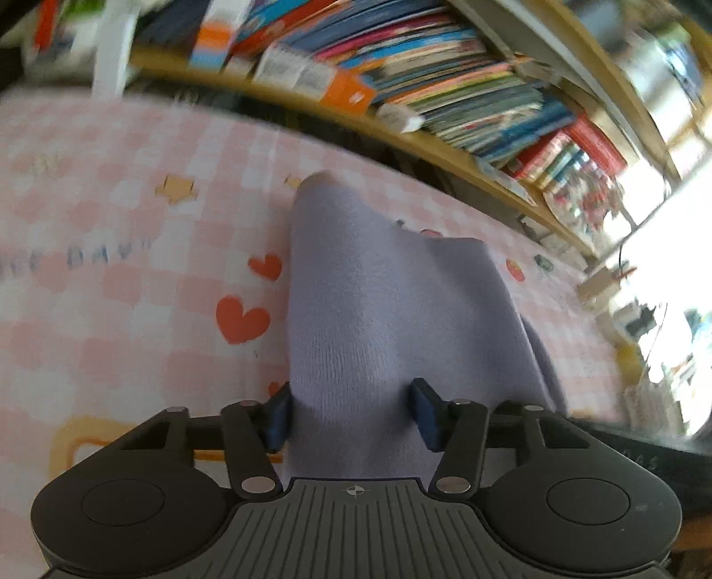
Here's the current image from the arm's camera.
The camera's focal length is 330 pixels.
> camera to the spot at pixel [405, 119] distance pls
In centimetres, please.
37.5
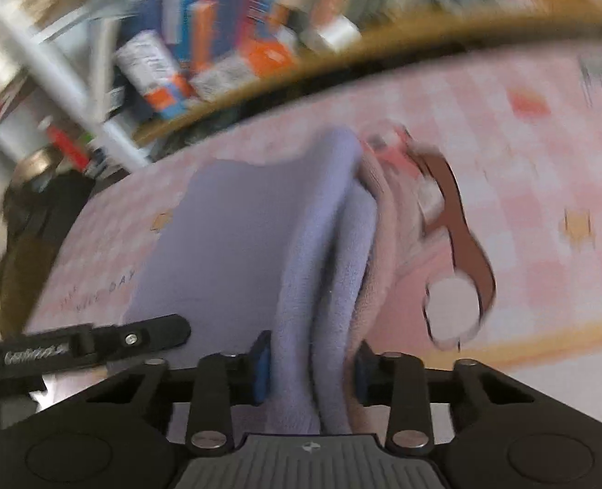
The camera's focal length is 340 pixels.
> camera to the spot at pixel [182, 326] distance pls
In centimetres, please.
16.3
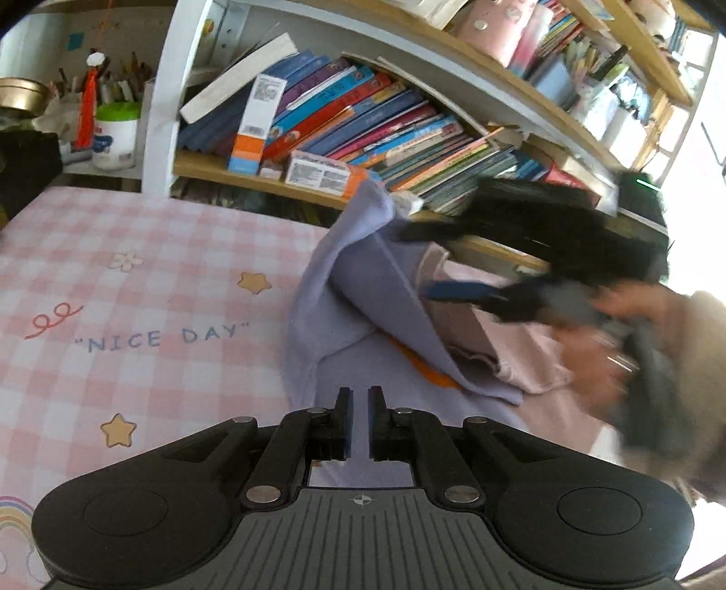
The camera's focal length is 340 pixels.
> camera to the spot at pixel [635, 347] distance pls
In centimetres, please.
14.8
